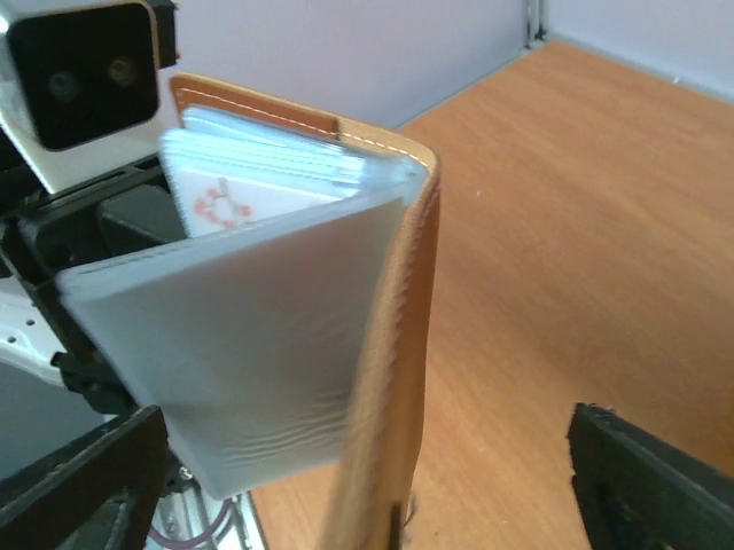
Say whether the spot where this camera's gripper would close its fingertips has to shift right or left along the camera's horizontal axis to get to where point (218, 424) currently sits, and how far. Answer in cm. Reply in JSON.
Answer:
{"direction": "left", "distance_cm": 3.5}

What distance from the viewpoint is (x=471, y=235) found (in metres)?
0.534

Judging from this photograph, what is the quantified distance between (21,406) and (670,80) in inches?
37.46

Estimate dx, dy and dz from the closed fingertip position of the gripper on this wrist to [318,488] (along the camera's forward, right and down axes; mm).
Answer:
(311, -42, 163)

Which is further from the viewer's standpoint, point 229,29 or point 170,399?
point 229,29

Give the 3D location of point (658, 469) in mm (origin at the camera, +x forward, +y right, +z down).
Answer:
(67, 44, 30)

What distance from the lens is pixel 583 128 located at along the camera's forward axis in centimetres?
58.8

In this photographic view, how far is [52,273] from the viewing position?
5.83 inches

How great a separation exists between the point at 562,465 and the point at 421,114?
0.588 meters

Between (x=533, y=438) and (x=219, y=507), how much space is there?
29.3 centimetres

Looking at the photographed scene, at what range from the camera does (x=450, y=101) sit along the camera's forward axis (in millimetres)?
708

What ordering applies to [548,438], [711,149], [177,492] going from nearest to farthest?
[548,438] < [177,492] < [711,149]

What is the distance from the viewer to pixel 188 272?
80 mm

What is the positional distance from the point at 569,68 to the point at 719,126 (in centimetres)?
22.9

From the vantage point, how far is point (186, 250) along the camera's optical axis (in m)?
0.081

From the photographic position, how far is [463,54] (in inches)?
30.03

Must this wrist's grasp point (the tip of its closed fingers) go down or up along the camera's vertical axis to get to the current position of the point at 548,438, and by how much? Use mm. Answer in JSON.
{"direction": "down", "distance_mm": 107}

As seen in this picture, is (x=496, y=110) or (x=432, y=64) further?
(x=432, y=64)

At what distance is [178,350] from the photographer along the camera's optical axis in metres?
0.090

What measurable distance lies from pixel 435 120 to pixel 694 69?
34.3 cm

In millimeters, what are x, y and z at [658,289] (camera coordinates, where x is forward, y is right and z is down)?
(428, 283, 17)

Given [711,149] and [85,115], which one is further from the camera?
[711,149]

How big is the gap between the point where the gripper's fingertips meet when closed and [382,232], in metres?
0.042

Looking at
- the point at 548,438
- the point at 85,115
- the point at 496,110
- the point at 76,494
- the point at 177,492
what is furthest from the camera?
the point at 496,110

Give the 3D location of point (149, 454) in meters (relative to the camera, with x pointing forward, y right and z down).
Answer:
(0.089, -0.043, 0.037)

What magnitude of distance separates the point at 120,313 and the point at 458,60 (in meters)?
0.802

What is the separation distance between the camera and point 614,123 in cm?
57.9
